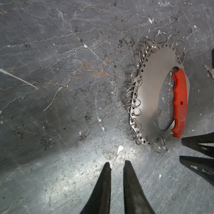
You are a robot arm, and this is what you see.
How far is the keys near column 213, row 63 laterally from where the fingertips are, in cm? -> I'd say 23.1 cm to the right.
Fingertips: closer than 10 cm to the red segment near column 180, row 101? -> nope
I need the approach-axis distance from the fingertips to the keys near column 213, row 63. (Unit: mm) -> 227 mm ahead.
